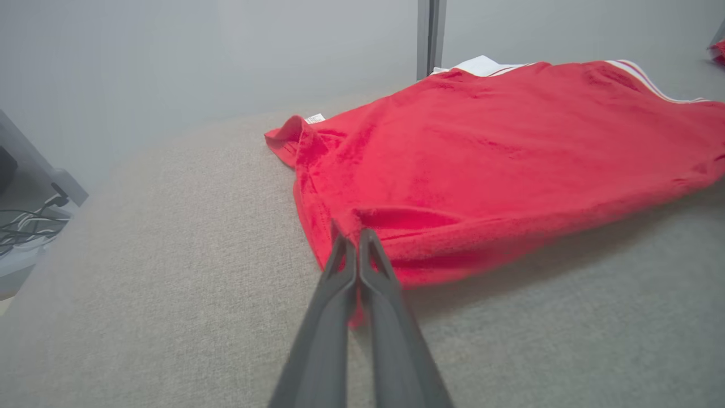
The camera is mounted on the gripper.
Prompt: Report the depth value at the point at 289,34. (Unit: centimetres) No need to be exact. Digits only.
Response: 58

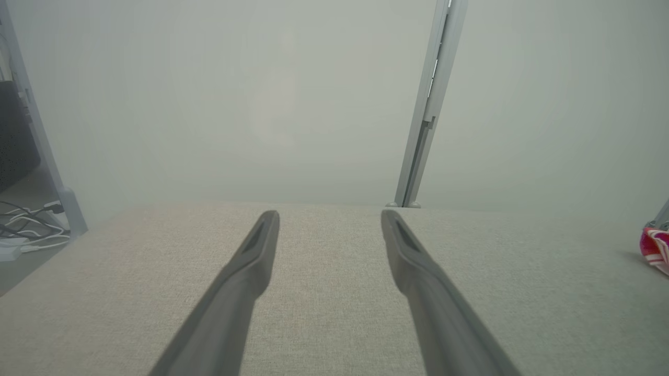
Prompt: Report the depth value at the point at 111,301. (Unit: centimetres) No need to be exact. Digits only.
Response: 23

